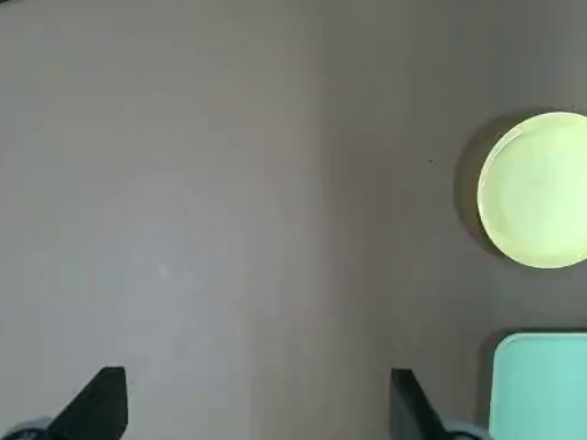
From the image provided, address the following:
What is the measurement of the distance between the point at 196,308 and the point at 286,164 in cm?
20.9

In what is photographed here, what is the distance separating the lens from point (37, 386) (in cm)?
55.2

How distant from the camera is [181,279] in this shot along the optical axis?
54.6 cm

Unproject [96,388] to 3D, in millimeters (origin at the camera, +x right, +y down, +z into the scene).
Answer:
(-54, 47, 120)

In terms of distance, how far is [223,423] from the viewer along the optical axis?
22.30 inches

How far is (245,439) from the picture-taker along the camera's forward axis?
570 mm

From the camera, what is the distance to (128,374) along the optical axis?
555 millimetres

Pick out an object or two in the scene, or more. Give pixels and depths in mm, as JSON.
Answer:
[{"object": "yellow plate", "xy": [554, 187], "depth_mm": 551}]

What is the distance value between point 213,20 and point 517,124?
380 mm

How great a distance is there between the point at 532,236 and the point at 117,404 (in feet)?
1.800

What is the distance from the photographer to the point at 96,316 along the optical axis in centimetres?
54.6

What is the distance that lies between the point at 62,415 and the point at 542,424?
64.6cm

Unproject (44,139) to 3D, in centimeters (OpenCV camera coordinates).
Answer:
(-29.6, -9.5, 52.4)

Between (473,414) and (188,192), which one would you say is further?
(473,414)

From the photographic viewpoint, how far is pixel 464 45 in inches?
21.02

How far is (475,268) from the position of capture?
1.839ft

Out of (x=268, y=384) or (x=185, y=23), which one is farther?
(x=268, y=384)
